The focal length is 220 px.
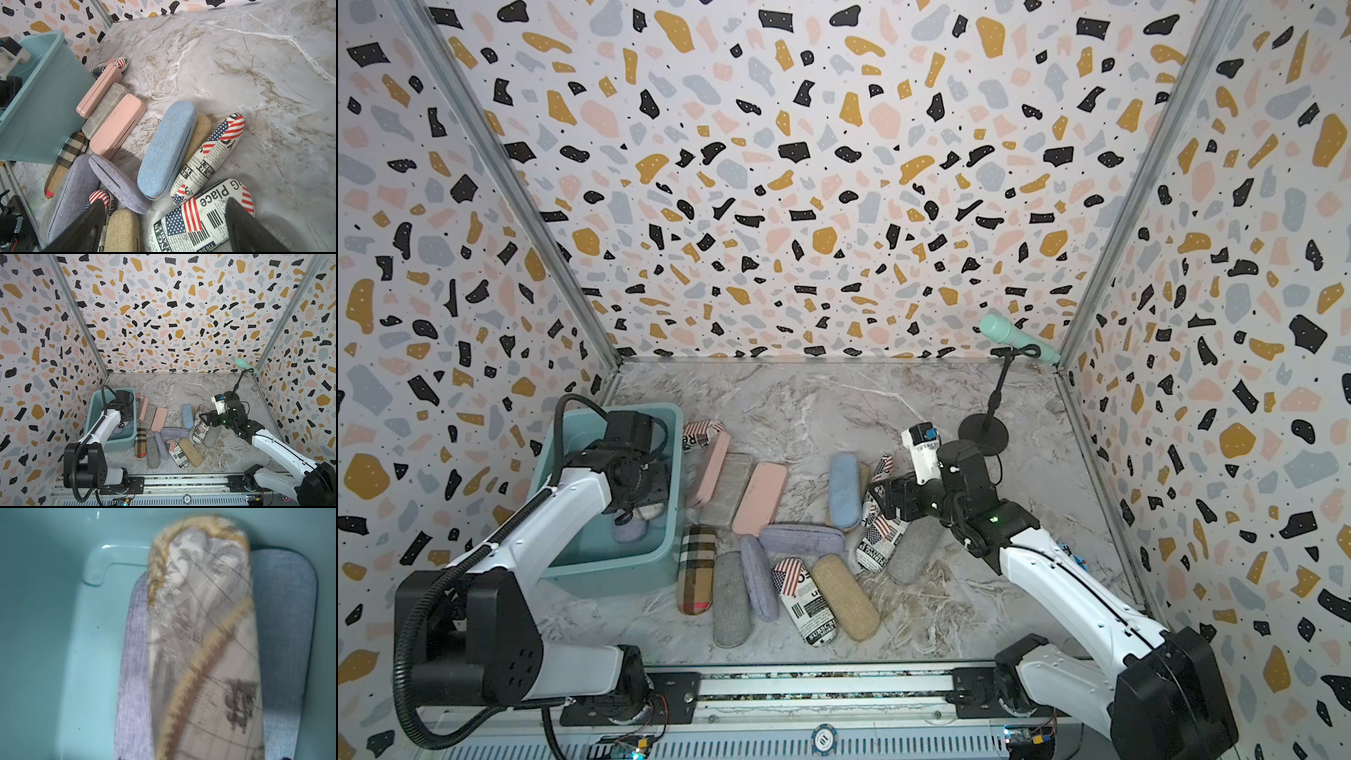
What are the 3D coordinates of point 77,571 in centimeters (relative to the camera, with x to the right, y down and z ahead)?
(-7.4, -4.9, 20.5)

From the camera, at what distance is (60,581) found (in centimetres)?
19.0

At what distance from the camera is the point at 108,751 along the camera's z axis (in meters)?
0.20

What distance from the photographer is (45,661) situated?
194 millimetres

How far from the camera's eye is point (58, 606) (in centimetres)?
19.4

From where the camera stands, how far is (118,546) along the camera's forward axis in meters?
0.20

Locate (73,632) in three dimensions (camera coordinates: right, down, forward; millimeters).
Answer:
(-83, 0, 215)

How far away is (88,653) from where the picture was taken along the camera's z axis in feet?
0.69

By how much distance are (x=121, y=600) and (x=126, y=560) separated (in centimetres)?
3.1

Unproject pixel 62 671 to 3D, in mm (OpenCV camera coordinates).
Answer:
(-92, 33, 214)

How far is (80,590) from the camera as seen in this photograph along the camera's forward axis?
0.21 m

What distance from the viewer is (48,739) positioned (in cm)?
21.3

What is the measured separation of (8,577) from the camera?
0.15 meters

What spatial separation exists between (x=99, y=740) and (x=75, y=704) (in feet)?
0.12
